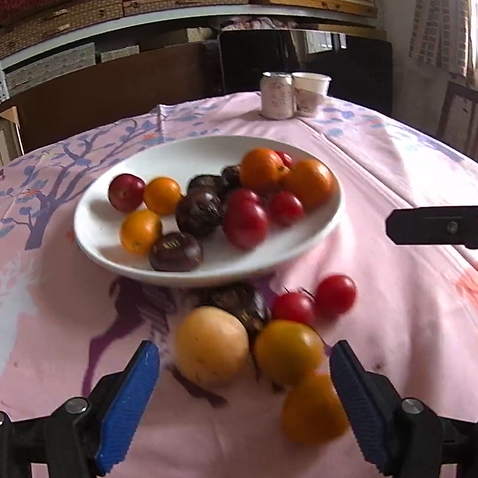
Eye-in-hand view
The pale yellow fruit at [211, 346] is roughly forty-one millimetres across.
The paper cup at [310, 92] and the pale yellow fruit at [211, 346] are five hundred twenty-eight millimetres apart.
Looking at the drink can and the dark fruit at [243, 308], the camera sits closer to the dark fruit.
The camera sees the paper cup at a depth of four hundred ninety-six millimetres.
